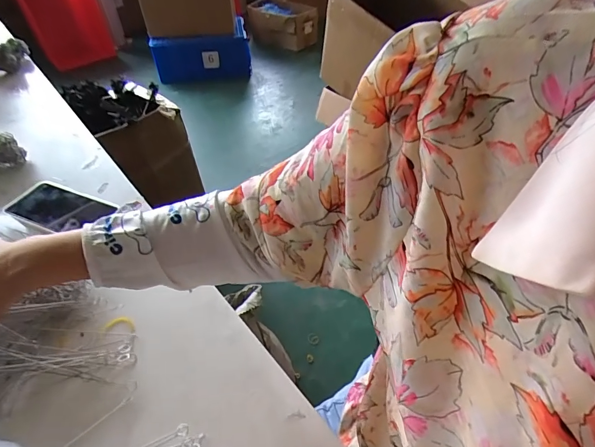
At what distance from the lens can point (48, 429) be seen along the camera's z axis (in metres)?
0.372

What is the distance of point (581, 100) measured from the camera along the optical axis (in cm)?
14.8

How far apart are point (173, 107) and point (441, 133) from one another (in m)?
1.317

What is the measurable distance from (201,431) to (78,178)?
0.475 meters

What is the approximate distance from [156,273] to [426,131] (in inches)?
10.60

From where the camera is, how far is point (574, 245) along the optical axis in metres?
0.126

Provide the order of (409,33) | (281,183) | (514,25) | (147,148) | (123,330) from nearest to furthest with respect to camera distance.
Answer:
1. (514,25)
2. (409,33)
3. (281,183)
4. (123,330)
5. (147,148)

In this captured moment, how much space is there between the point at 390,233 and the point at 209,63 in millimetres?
2483

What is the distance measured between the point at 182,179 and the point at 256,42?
1.574 metres

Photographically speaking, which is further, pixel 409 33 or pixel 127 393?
pixel 127 393

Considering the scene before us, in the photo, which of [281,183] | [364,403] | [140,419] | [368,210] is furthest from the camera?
[140,419]

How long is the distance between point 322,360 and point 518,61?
1.136m

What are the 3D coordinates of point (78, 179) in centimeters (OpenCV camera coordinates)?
(-35.9, -7.3, 64.0)

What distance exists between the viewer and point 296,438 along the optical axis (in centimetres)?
35.3

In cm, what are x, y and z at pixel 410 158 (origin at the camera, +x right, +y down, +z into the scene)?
(6.0, -3.5, 20.0)

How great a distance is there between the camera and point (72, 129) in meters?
0.732

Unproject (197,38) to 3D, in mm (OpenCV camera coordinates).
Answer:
(-575, -1071, 2223)

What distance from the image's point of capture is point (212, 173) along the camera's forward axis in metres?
1.769

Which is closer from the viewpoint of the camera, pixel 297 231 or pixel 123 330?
pixel 297 231

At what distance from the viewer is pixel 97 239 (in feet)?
1.089

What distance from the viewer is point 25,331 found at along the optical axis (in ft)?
1.382

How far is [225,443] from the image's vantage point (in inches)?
13.85
